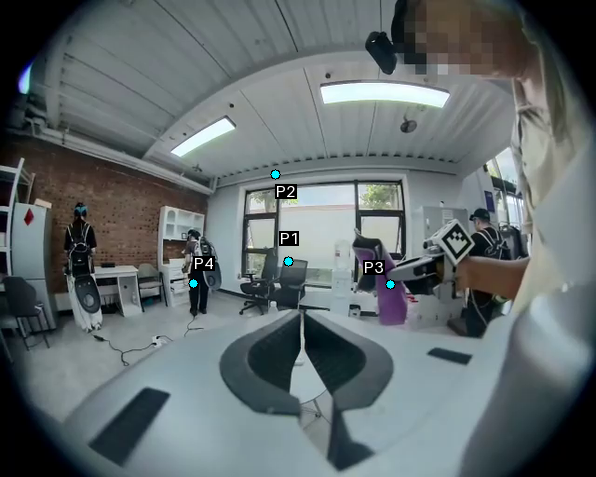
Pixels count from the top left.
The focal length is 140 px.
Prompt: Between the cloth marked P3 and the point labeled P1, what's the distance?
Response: 234 cm.

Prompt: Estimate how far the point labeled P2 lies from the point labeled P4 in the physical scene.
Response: 256 cm.

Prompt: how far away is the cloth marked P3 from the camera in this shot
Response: 26 cm.

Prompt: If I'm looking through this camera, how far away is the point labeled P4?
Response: 188 cm.

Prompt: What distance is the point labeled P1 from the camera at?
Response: 255 cm.

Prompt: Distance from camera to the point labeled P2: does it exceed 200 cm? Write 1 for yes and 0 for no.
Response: 1

